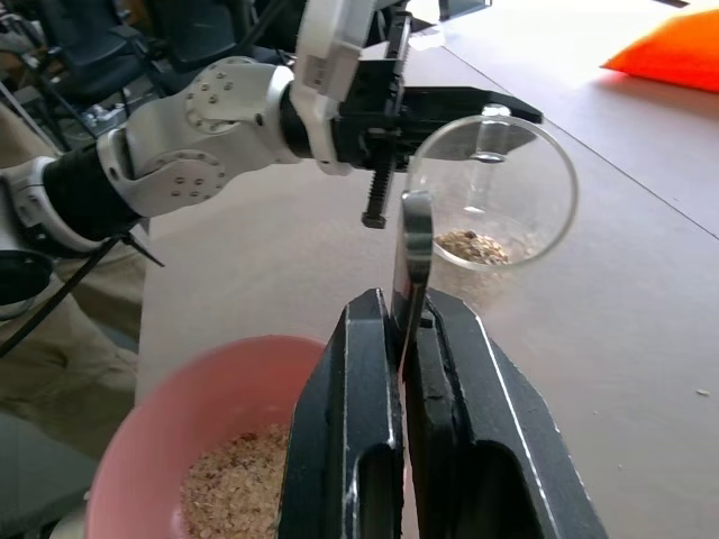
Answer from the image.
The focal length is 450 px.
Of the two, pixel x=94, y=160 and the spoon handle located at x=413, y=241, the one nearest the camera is the spoon handle located at x=413, y=241.
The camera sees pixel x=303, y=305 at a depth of 32 cm.
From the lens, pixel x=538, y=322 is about 27 cm away.
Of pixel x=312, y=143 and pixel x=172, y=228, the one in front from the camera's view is pixel x=312, y=143.
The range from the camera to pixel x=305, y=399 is 7 cm.
